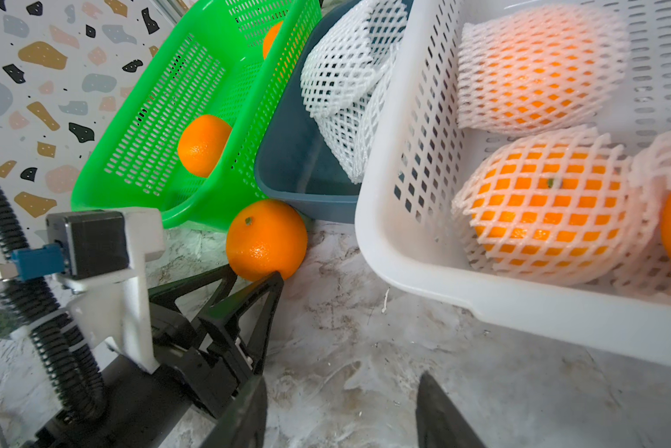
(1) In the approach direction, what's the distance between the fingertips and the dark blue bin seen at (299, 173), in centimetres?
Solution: 24.5 centimetres
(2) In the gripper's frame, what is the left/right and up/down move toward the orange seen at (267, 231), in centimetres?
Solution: 6.5 centimetres left, 2.9 centimetres down
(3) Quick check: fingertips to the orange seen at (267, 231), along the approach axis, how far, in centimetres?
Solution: 15.7 centimetres
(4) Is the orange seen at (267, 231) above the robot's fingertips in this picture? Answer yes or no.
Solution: yes
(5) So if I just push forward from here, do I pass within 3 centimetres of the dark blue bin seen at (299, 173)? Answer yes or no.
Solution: no
